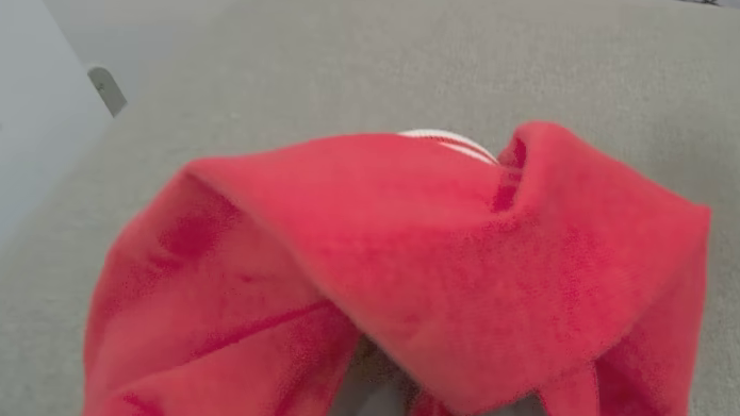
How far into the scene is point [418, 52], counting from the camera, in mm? 378mm.
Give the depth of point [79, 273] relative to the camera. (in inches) 10in.
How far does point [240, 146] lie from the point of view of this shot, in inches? 12in.
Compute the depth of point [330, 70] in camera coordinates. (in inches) 14in.
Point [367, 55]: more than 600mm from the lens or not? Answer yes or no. No.
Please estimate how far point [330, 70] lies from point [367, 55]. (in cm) 3cm.
